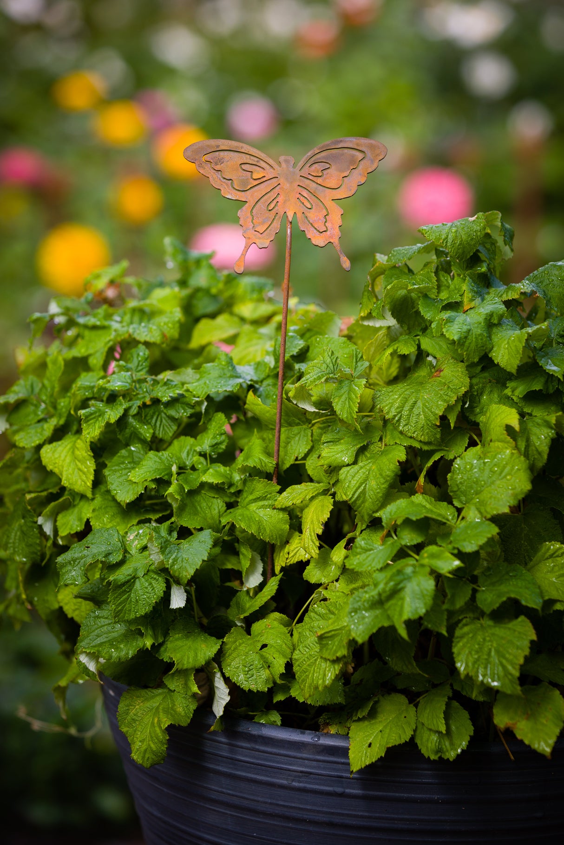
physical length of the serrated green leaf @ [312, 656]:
6.4 centimetres
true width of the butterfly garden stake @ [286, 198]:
11.4 centimetres
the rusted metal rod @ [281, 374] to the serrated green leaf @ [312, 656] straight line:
19.3 centimetres
